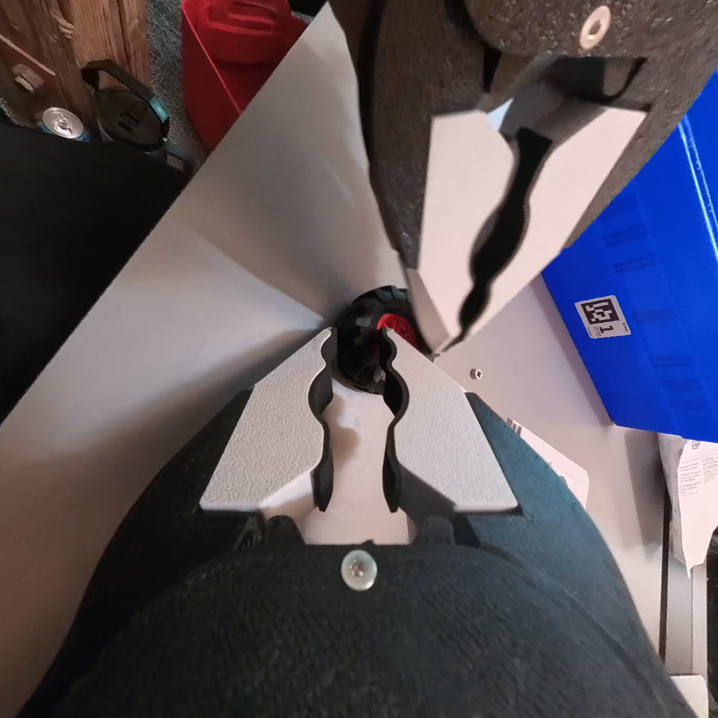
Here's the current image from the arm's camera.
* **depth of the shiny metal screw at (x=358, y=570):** 5.3 centimetres
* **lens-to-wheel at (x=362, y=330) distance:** 14.2 centimetres
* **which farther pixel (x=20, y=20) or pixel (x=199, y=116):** Pixel (x=199, y=116)
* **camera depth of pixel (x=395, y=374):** 10.2 centimetres
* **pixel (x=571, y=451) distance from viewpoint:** 27.7 centimetres
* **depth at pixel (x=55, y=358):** 10.4 centimetres
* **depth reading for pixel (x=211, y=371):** 12.9 centimetres
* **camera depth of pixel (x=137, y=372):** 11.6 centimetres
